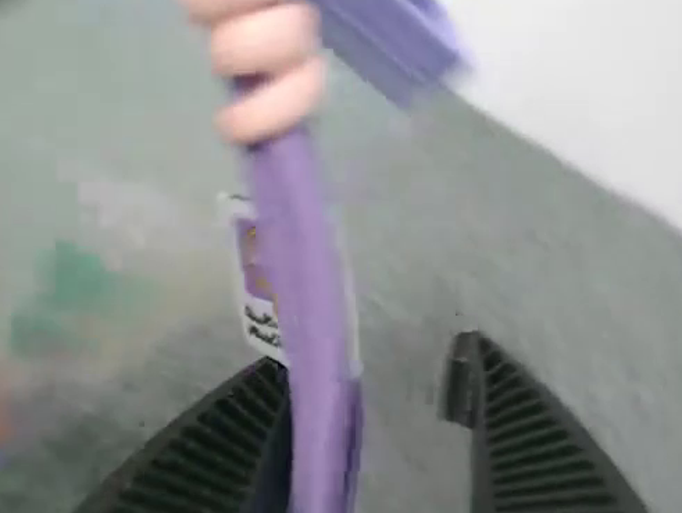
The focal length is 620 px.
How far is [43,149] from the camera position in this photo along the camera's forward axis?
0.361m

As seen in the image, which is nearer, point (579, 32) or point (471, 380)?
point (471, 380)

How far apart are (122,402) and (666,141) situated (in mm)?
408

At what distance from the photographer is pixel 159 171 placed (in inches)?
14.73

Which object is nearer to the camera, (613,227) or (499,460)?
(499,460)

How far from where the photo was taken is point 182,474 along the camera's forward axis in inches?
3.40

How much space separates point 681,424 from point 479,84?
0.288 metres

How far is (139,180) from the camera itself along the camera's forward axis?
36.7cm

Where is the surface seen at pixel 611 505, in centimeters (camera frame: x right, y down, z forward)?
(3.5, 3.2, 8.1)

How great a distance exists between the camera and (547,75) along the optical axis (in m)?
0.466

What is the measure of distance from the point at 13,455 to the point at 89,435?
0.029 metres

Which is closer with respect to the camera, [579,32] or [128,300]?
[128,300]

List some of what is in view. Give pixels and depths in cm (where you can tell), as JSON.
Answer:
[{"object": "pouch", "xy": [49, 296], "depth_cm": 31.3}, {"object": "pen", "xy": [290, 270]}]

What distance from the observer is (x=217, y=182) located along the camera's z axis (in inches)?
15.05

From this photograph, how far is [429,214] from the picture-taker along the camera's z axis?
416 mm

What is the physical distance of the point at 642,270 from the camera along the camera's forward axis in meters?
0.443

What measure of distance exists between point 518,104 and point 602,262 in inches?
5.73

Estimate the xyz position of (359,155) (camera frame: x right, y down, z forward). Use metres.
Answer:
(0.012, -0.070, 0.430)
